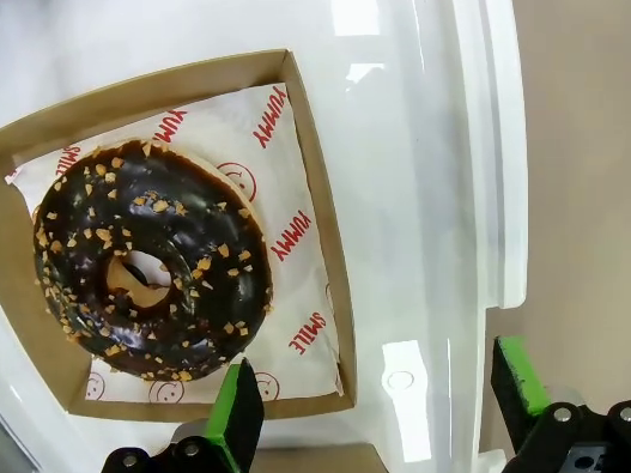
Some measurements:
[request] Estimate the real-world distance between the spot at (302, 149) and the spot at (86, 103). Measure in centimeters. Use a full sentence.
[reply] A straight line from the spot at (302, 149) to the spot at (86, 103) would be 7.7 cm long.
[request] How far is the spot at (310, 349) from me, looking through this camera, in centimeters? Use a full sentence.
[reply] Measured from the camera, the spot at (310, 349) is 18.3 cm away.
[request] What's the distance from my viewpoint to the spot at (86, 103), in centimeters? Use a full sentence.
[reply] From the viewpoint of this photo, the spot at (86, 103) is 12.7 cm away.
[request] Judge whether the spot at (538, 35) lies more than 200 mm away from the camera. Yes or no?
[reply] no
